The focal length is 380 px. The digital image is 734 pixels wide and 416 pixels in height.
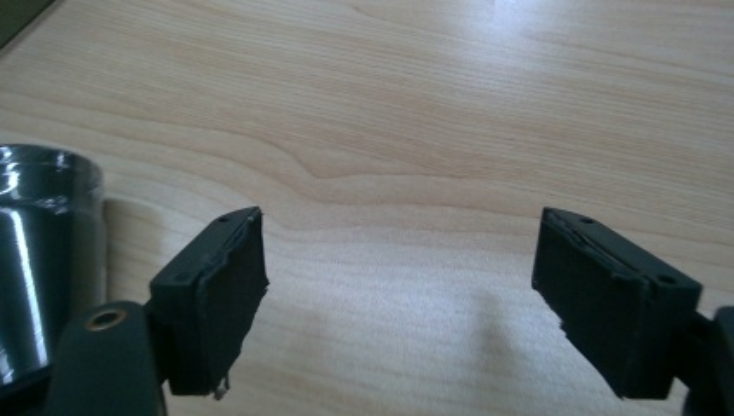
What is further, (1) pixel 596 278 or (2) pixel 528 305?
(2) pixel 528 305

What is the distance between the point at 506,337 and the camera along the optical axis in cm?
12.4

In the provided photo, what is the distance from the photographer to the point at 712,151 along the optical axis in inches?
5.98

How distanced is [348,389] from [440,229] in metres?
0.064

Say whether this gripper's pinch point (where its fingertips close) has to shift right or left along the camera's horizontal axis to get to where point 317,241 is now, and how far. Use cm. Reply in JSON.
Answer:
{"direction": "left", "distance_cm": 2.7}

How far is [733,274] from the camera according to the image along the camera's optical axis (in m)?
0.129

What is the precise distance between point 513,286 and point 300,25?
0.169 meters

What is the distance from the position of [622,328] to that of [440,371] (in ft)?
0.212

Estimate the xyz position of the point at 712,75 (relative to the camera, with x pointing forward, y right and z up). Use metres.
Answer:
(0.170, 0.157, 0.060)

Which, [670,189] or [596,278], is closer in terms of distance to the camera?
[596,278]

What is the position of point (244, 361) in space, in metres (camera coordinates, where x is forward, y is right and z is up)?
(0.125, -0.040, -0.051)

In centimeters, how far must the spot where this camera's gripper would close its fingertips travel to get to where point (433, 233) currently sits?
3.4

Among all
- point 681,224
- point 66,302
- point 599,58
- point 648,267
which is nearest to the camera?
point 648,267

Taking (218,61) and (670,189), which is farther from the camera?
(218,61)

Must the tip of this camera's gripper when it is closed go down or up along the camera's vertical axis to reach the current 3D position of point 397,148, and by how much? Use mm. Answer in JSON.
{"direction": "up", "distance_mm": 32}

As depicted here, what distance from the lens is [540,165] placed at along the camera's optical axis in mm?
153

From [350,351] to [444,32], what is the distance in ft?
0.526

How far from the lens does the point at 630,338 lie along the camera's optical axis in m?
0.066

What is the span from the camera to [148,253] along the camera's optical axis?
145 mm

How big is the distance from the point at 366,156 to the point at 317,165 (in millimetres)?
21

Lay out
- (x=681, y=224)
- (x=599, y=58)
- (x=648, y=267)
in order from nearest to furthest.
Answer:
1. (x=648, y=267)
2. (x=681, y=224)
3. (x=599, y=58)

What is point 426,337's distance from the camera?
12.5 cm

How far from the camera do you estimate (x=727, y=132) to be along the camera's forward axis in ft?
0.511

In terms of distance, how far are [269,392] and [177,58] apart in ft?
0.565

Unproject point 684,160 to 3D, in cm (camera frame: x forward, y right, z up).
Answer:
(15.1, 12.9, 1.9)

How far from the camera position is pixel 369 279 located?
13.5 cm

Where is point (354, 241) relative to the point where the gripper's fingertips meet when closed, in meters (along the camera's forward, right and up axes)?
(0.030, -0.013, -0.006)
